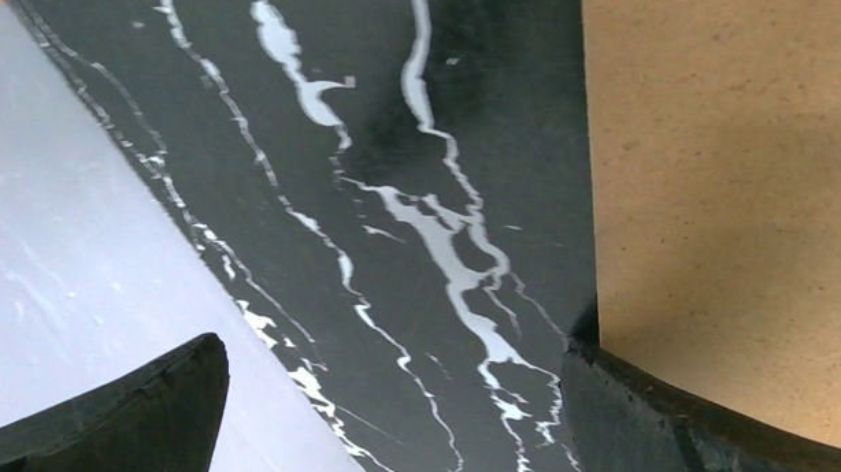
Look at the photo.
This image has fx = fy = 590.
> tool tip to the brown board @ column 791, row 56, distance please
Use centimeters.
I estimate 10.0 centimeters.
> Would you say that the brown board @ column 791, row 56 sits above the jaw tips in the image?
Yes.
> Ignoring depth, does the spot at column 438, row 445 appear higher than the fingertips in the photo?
No.
